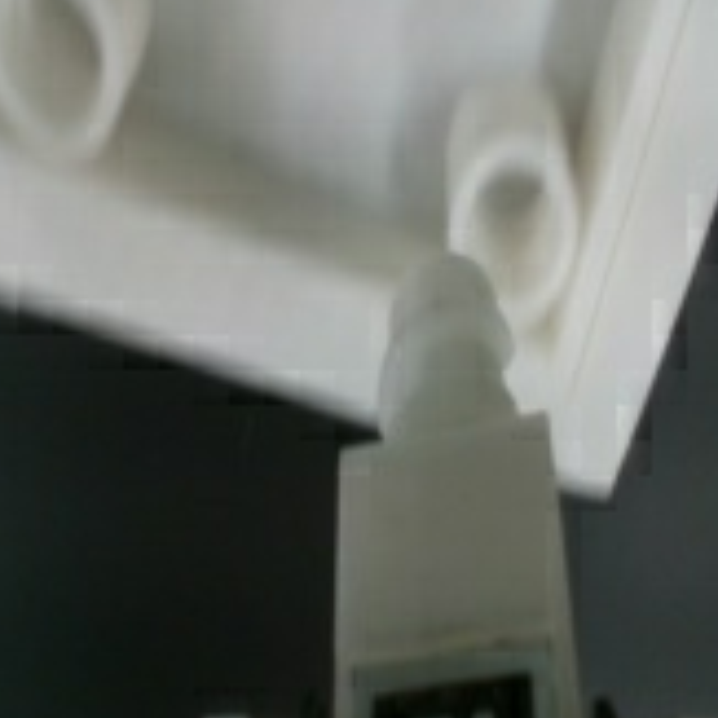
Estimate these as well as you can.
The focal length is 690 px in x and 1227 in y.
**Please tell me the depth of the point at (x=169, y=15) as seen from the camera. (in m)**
0.194m.

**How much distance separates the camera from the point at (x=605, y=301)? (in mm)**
185mm.

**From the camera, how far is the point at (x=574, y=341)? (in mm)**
190mm.

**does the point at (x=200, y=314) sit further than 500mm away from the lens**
No.

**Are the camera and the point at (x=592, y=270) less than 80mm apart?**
No.

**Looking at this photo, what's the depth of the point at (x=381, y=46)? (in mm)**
192mm.

